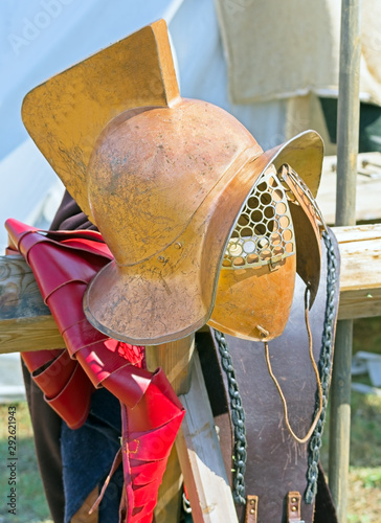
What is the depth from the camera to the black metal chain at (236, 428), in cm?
129.7
